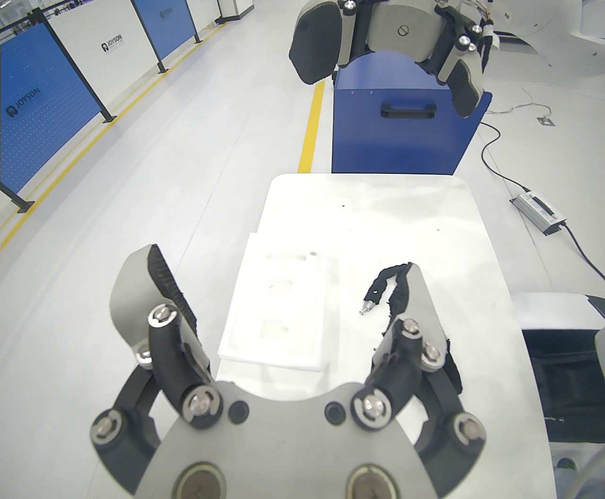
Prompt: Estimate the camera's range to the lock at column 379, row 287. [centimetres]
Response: 49.6 centimetres

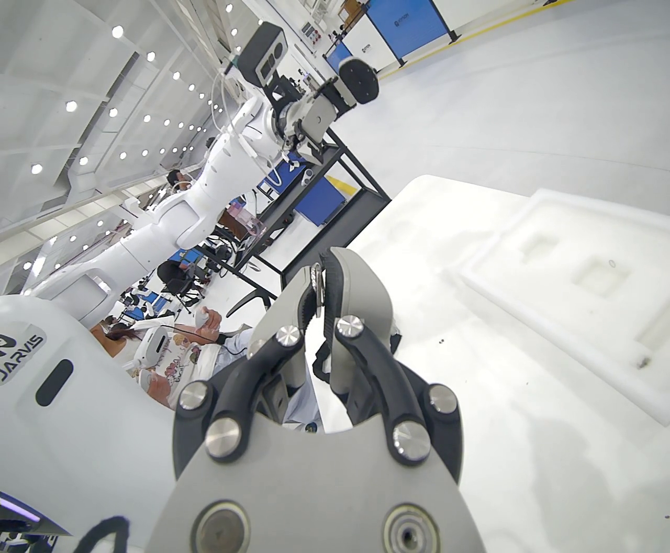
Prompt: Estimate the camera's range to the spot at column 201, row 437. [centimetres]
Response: 6.1 centimetres

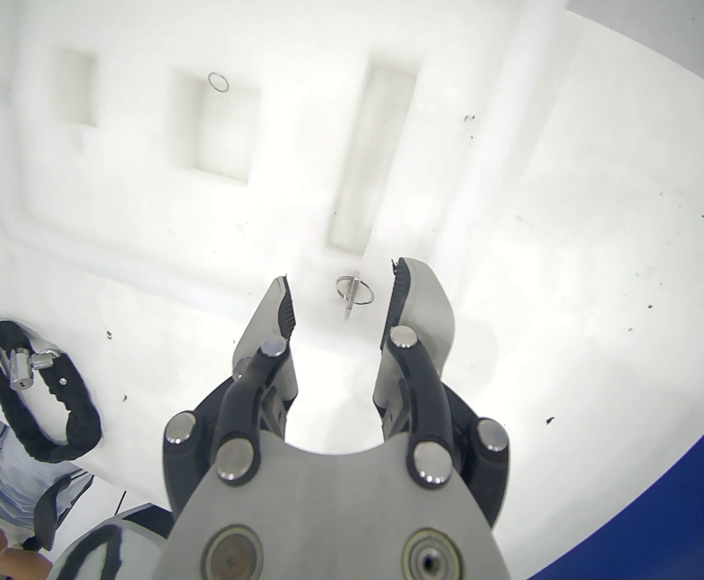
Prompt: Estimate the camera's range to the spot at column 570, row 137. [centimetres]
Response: 13.4 centimetres

